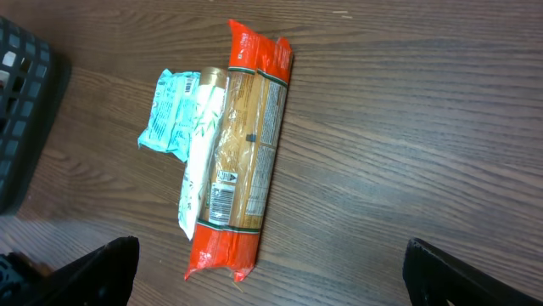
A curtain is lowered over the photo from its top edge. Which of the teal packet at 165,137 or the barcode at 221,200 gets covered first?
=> the teal packet
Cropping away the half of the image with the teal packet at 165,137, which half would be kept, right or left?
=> right
